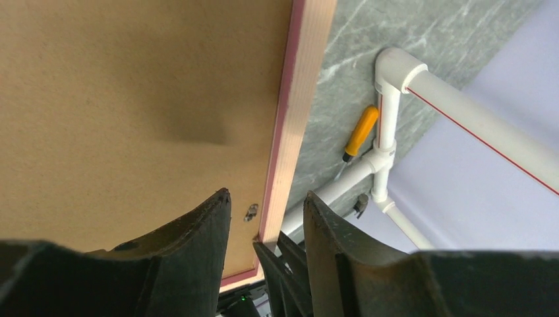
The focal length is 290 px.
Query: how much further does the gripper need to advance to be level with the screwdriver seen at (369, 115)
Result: Approximately 19.3 cm.
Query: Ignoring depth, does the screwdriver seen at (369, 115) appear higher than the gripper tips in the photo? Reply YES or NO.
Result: YES.
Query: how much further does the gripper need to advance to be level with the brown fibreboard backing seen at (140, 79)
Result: Approximately 3.9 cm.
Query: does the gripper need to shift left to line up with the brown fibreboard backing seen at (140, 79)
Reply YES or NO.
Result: YES
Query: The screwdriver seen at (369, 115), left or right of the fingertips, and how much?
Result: 12.0 cm right, roughly.
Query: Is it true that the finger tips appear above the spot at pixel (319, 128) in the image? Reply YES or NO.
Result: NO.
